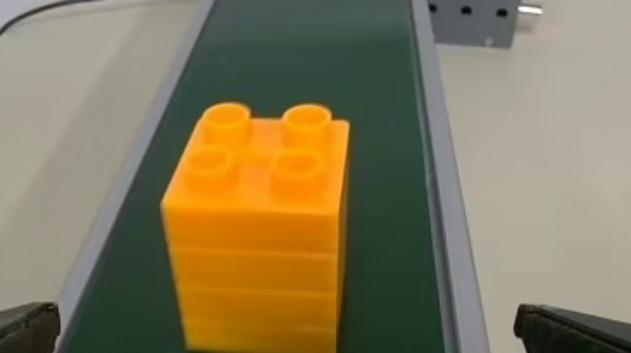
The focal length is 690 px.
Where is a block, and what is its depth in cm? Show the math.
Pixel: (254, 205)
Opposite edges: (165, 227), (346, 233)
Size in the image = sqrt((346 - 165)^2 + (233 - 227)^2) = 181 px
Actual size ≈ 2.9 cm
Depth = focal length * actual size / size in the image = 690 * 2.9 / 181 = 11.1 cm
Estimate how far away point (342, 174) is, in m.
0.112
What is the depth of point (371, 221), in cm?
15.5
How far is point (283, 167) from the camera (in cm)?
11.3
